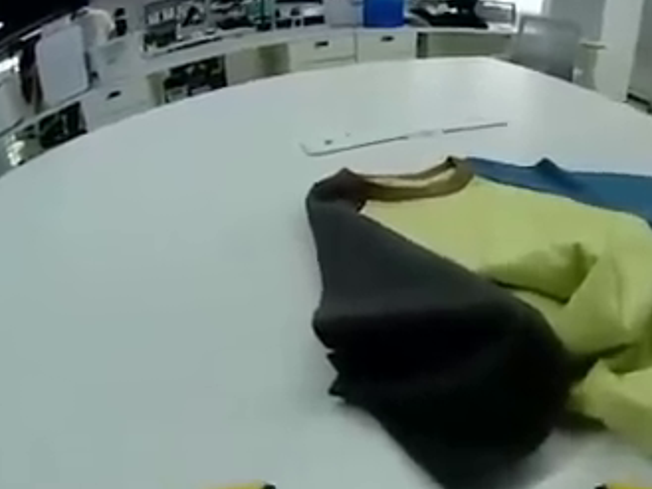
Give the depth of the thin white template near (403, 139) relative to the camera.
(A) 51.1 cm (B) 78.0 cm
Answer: (A) 51.1 cm
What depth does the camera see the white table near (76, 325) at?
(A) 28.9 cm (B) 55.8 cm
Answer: (A) 28.9 cm
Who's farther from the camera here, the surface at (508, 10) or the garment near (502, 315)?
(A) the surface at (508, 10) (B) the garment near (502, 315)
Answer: (A) the surface at (508, 10)
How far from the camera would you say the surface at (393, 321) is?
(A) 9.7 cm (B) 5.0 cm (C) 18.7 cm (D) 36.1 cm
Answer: (C) 18.7 cm
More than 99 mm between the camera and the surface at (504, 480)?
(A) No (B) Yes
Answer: (B) Yes
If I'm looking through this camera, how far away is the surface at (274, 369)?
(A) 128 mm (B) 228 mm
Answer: (B) 228 mm
